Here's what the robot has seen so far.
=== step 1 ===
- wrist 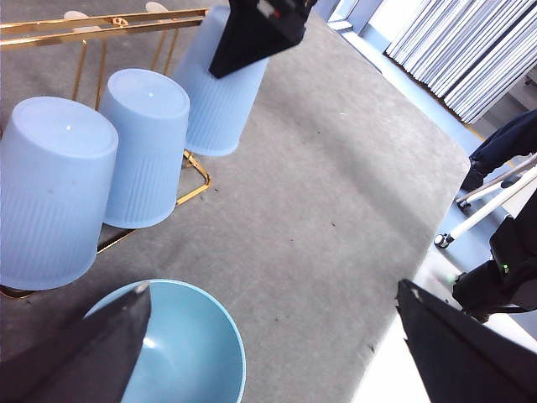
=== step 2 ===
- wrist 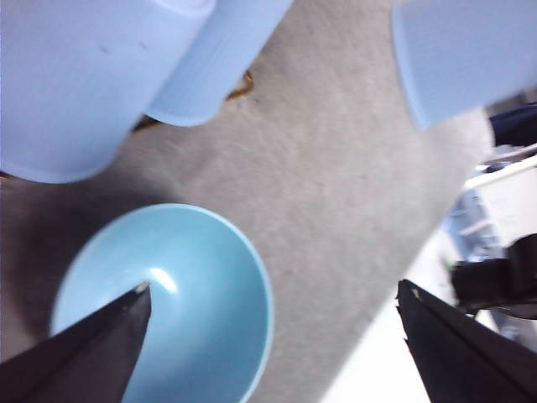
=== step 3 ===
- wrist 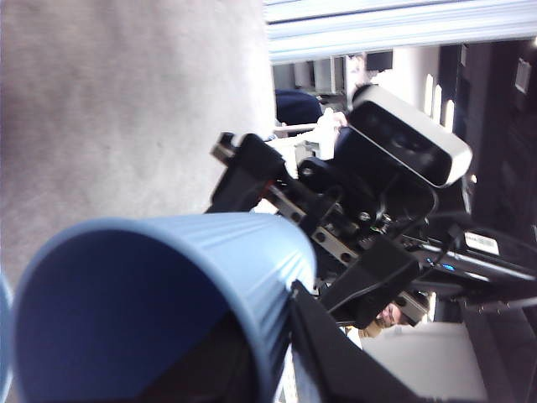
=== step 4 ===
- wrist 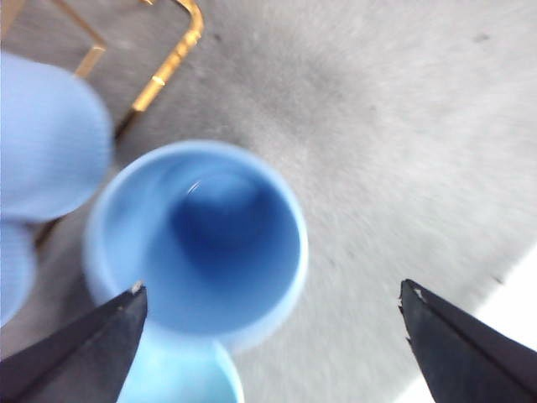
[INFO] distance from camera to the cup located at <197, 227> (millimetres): 251
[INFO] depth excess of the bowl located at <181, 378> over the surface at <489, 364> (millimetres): 182
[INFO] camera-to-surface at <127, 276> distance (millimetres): 170
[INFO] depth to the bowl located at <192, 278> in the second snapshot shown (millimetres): 253
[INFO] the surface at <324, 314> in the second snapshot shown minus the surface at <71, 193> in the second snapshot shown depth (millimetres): 115
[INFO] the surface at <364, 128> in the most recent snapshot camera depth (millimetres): 250
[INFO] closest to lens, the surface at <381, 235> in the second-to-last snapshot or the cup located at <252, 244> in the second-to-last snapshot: cup located at <252, 244> in the second-to-last snapshot
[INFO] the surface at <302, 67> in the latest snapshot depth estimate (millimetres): 244
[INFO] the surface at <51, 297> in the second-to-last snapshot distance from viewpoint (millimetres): 109
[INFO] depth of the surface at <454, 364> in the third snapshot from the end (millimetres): 90
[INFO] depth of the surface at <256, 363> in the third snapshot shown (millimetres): 84
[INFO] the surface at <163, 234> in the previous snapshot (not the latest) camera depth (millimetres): 85
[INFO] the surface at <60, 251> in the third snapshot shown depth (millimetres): 105
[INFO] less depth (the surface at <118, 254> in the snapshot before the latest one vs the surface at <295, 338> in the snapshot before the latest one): surface at <295, 338> in the snapshot before the latest one
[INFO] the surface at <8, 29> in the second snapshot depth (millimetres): 133
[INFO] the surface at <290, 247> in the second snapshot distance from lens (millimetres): 345
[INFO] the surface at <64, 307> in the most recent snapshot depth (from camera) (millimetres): 260
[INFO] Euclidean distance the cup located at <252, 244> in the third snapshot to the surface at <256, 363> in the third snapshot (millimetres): 35
